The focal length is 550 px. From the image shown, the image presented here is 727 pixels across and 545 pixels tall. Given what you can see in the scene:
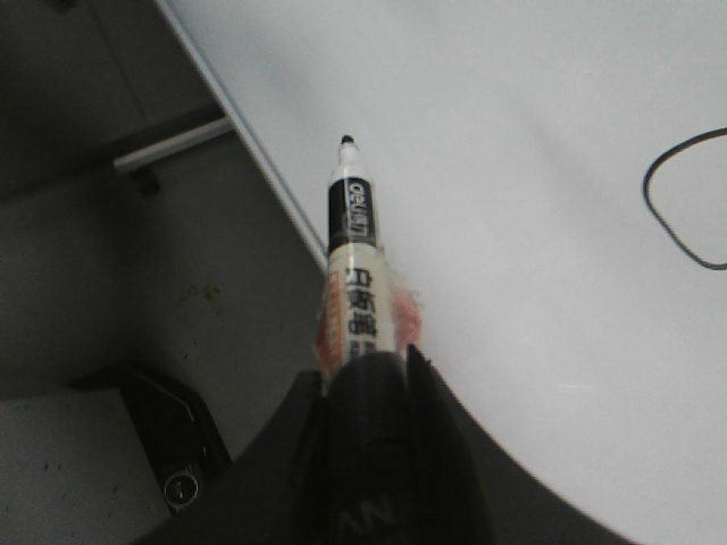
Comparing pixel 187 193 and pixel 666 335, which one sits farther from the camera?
pixel 187 193

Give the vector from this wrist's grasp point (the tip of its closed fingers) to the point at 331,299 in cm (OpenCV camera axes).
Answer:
(-0.9, -2.3, 0.6)

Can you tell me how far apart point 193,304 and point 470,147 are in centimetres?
78.3

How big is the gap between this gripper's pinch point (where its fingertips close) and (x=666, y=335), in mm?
213

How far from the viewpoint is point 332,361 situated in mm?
111

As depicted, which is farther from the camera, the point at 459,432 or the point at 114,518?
the point at 114,518

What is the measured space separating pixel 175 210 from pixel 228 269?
0.534ft

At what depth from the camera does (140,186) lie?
1089 mm

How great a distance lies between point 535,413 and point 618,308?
0.077m

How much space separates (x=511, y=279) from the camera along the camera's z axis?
328mm

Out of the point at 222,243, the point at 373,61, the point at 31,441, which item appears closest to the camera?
the point at 373,61

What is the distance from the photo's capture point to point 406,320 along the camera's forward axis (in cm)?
13.2

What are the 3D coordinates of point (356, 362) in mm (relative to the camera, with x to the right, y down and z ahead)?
(-2, 20, 108)

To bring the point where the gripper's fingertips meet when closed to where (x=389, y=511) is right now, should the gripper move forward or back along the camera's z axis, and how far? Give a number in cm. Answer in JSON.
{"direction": "back", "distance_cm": 4.6}

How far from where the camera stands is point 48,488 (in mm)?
633

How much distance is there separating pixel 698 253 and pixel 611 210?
48mm

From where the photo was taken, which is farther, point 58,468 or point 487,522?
point 58,468

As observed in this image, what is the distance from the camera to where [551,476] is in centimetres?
30.9

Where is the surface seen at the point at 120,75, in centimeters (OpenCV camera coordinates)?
(-49.8, -37.4, 113.2)

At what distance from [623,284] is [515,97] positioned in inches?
4.96

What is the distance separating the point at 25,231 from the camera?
41.41 inches

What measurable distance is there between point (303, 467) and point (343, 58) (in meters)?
0.366

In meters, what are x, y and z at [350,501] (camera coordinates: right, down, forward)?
(-0.002, 0.030, 0.069)

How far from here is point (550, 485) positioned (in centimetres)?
31.0

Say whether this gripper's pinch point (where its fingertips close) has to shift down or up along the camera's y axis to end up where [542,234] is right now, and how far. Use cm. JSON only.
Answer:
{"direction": "up", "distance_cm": 4.7}

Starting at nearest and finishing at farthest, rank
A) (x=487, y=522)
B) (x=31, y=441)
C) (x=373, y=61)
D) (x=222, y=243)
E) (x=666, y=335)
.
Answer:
(x=487, y=522), (x=666, y=335), (x=373, y=61), (x=31, y=441), (x=222, y=243)

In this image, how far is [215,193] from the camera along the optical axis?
1079 mm
